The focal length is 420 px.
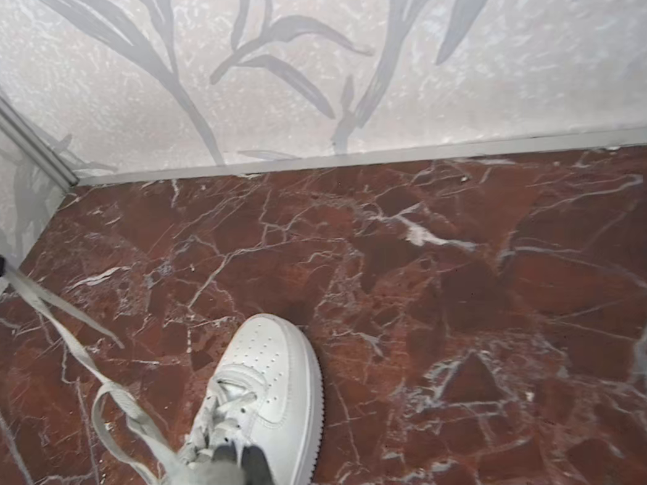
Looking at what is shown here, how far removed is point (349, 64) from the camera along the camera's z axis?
0.495 m

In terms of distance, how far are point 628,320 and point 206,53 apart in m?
0.491

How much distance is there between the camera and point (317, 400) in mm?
380

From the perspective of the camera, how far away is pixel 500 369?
37.7 cm

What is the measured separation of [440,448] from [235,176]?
41.7 cm

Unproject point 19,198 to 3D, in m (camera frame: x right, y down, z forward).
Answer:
(-0.599, -0.080, 0.714)

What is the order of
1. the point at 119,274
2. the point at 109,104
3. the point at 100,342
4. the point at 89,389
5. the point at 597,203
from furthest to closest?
the point at 109,104 → the point at 119,274 → the point at 100,342 → the point at 89,389 → the point at 597,203

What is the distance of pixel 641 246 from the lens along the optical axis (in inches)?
15.97

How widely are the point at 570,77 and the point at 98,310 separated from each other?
61.0 centimetres

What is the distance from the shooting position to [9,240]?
0.700 meters

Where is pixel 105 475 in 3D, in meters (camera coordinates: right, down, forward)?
(-0.229, 0.230, 0.407)

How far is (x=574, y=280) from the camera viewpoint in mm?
403

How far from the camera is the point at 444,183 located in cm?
49.7

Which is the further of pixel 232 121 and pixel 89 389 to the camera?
pixel 232 121

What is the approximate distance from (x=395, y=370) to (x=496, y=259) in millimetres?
136

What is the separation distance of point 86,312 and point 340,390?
1.262 ft

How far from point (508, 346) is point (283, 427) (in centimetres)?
19.5

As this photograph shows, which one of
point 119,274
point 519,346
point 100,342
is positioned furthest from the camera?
point 119,274

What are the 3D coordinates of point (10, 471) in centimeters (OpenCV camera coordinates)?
(-37.1, 25.7, 43.7)

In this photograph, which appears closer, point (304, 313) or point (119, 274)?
point (304, 313)

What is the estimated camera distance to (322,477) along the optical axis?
1.186 feet

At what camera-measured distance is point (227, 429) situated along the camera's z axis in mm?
322

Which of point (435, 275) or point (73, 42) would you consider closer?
point (435, 275)
